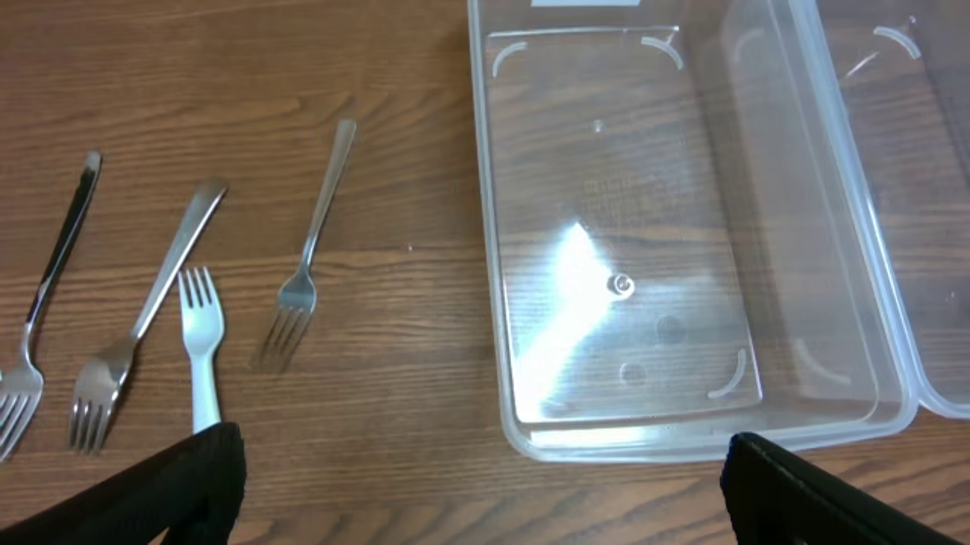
> If a printed copy of the photo were rotated by 180 degrees twice, where would the silver handle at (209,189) be, right or left?
Left
> Turning the photo upside down by flipping it top to bottom, on which side would the silver handle appear, right or left?
Left
